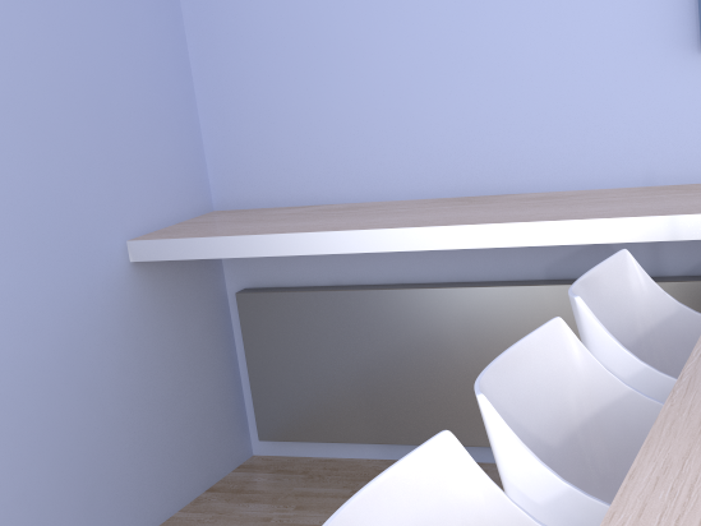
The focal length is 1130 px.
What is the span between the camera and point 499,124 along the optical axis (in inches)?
127

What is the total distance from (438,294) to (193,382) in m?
0.83

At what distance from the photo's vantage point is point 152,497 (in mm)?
3378

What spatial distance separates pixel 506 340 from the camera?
329 cm

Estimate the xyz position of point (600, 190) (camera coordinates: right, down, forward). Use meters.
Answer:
(0.70, -0.20, 3.11)

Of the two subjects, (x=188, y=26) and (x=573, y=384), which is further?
(x=188, y=26)

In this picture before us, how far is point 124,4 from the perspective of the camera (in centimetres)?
335

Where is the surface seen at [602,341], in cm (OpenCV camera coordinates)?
(49, 15, 217)

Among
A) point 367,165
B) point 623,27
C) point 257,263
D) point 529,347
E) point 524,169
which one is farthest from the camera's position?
point 257,263

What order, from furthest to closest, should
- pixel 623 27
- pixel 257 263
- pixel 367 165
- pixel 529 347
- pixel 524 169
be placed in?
1. pixel 257 263
2. pixel 367 165
3. pixel 524 169
4. pixel 623 27
5. pixel 529 347

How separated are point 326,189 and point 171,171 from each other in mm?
468

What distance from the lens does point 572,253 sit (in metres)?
3.22

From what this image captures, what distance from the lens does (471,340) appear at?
3.33 meters

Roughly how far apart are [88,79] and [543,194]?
4.24 ft

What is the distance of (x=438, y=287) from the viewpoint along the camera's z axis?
334 cm

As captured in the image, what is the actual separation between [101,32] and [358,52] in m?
0.72

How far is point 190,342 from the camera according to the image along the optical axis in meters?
3.58

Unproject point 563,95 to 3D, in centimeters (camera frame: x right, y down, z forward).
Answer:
(60, -47, 313)

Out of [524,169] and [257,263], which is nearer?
[524,169]

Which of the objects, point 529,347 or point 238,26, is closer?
point 529,347

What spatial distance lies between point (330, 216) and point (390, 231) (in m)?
0.38

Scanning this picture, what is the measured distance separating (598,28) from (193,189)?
136cm

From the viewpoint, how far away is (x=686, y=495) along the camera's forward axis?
1393mm
